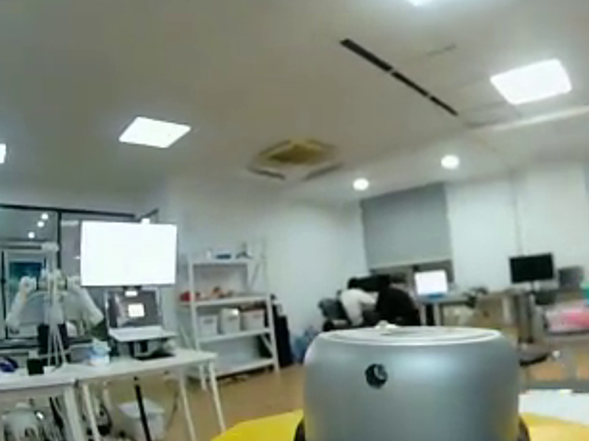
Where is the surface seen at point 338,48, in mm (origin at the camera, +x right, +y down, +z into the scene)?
(249, -1203, 2680)

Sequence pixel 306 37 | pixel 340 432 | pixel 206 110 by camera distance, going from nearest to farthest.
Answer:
1. pixel 340 432
2. pixel 306 37
3. pixel 206 110

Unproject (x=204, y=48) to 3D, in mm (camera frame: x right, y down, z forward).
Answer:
(-685, -1155, 2599)

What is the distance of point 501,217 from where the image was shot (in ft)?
15.27

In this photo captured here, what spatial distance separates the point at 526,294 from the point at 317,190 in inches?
126.42

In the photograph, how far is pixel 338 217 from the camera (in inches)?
244.86

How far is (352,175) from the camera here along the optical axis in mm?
5395

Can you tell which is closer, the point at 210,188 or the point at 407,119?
the point at 407,119

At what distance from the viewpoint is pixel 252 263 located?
5.44 m

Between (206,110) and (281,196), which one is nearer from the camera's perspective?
(206,110)

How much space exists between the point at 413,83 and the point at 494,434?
341.2 cm

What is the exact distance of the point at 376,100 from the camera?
3470 mm

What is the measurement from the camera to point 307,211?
6.03m

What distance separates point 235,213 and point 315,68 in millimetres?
2891

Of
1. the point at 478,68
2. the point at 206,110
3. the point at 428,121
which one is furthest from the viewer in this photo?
the point at 428,121

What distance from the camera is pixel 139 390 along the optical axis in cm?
221.2

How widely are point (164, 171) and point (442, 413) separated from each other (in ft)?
17.05

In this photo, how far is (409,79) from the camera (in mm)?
3076

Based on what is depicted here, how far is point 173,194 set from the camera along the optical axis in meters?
5.09

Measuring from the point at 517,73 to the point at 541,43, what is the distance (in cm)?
45.8

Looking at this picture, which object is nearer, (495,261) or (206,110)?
(206,110)

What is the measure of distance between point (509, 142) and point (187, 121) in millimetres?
3479

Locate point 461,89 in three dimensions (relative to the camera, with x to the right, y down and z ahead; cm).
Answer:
(138.2, -116.8, 318.2)
